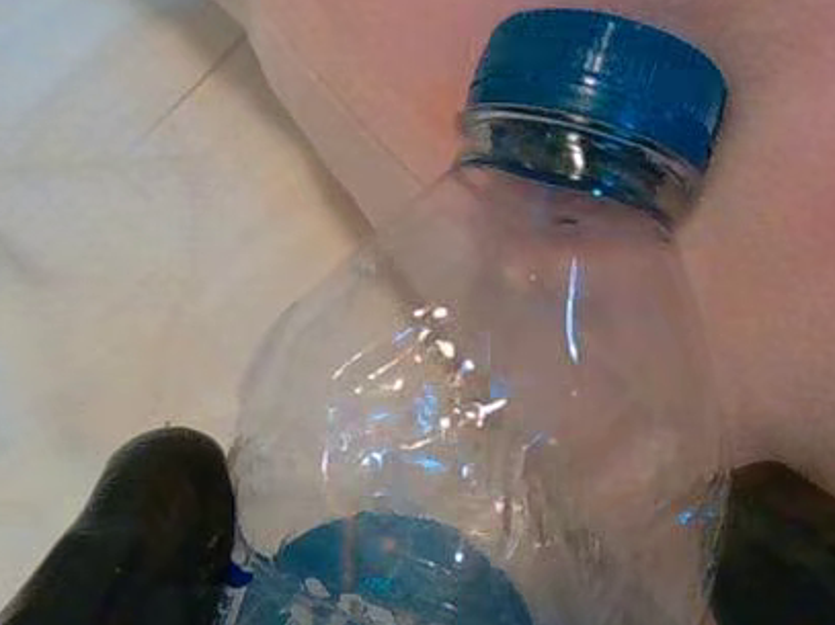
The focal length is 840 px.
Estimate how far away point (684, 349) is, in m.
0.090
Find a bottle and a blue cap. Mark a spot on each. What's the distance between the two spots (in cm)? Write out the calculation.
Bottle: pixel (481, 462), depth ≈ 8.5 cm
Blue cap: pixel (608, 70), depth ≈ 7.9 cm
Difference across the image ≈ 3.9 cm
Depth difference = 8.5 - 7.9 = 0.6 cm
Total distance = sqrt(difference across the image^2 + depth difference^2) = sqrt(3.9^2 + 0.6^2) = 3.9 cm
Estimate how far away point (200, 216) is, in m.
0.224
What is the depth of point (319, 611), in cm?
7.9
